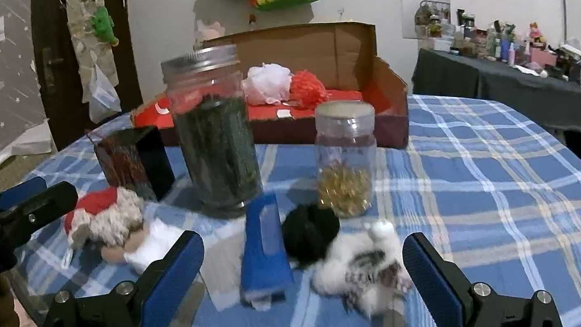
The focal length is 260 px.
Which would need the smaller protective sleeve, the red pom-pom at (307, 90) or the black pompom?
the black pompom
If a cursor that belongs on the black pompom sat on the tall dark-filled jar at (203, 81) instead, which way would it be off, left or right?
left
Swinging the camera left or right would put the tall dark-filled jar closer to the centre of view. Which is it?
left
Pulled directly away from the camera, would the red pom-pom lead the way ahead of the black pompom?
yes
